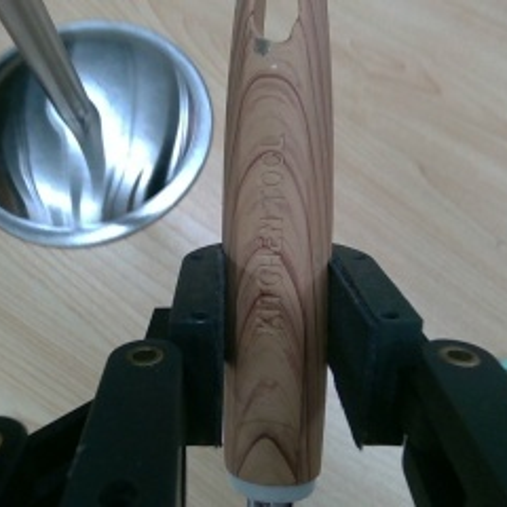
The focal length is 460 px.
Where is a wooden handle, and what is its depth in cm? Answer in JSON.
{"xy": [277, 159], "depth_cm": 9.0}
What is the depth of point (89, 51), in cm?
27.4
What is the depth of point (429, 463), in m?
0.067
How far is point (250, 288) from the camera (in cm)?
9.2
